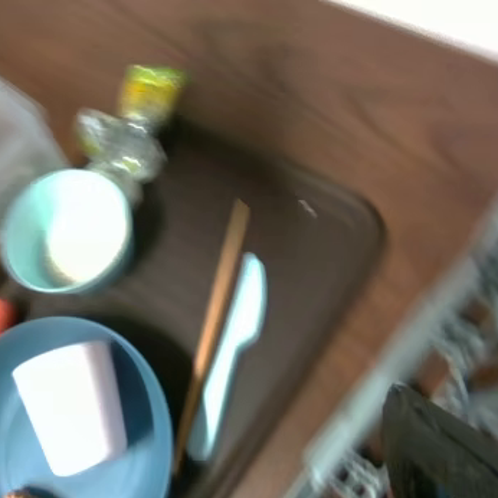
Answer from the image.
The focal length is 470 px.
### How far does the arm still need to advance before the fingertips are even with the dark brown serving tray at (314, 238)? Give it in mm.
316

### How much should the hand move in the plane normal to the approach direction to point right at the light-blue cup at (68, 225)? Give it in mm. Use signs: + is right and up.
(-121, -94)

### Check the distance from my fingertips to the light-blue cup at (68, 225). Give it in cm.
39.6

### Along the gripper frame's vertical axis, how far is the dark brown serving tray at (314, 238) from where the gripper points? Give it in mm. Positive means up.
-87

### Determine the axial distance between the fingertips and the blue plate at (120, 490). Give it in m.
0.186

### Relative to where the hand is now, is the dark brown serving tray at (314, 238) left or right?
right

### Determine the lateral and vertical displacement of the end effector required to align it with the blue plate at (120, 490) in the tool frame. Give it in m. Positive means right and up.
(-0.054, -0.249)

